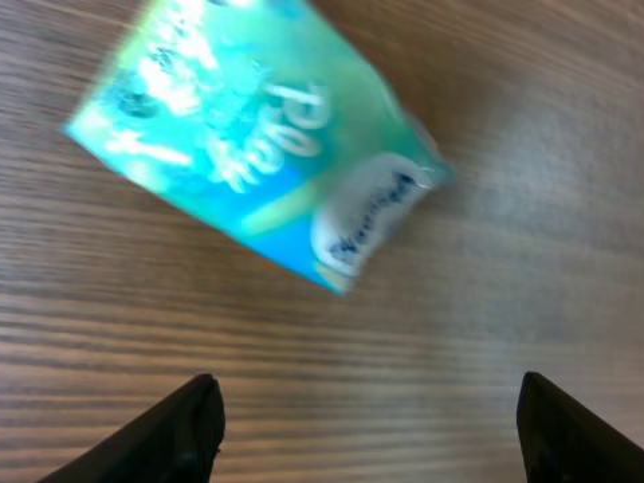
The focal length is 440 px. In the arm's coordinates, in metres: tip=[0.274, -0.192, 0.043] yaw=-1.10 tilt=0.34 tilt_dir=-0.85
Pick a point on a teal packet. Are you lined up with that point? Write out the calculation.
Teal packet: pixel (240, 113)
Spot straight below the gripper: (313, 285)
Error right in the picture: about -0.020 m
Error up in the picture: about 0.058 m
Picture right, in the arm's axes = (cos(yaw), sin(yaw)) = (cos(-1.10), sin(-1.10)) = (0.454, -0.891)
Picture up, in the arm's axes = (-sin(yaw), cos(yaw)) = (0.891, 0.454)
Move = error right * picture right + error up * picture up = -0.020 * (0.454, -0.891) + 0.058 * (0.891, 0.454) = (0.043, 0.044) m
Goal = tip + move = (0.274, -0.192) + (0.043, 0.044) = (0.317, -0.148) m
Length of the move = sqrt(0.043^2 + 0.044^2) = 0.062 m
Lined up (within 0.02 m)? 0.062 >= 0.02, so no
